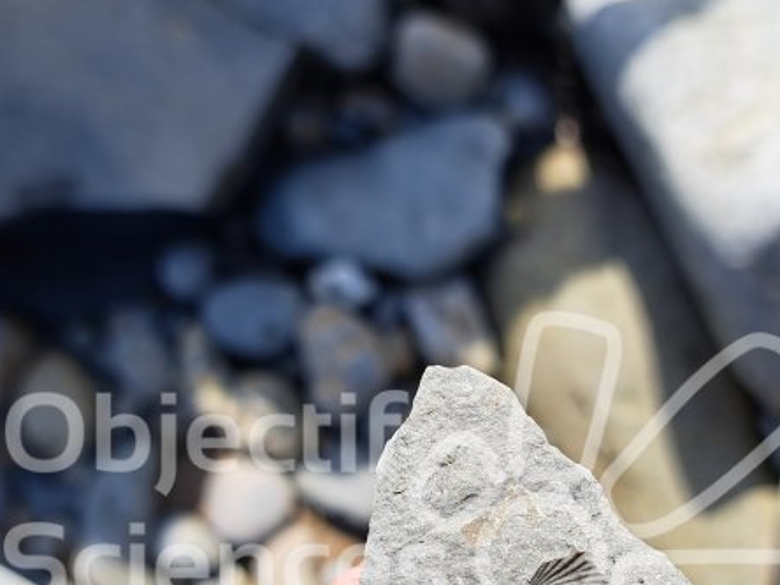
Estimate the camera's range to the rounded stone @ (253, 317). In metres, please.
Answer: 0.85 m
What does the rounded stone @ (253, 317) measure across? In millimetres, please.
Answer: 45 mm
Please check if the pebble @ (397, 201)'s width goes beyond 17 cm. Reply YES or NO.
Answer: NO
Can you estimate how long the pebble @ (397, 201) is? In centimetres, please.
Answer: 13 cm
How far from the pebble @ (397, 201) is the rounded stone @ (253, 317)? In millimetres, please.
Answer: 98 mm
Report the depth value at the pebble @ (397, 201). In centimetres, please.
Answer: 83 cm
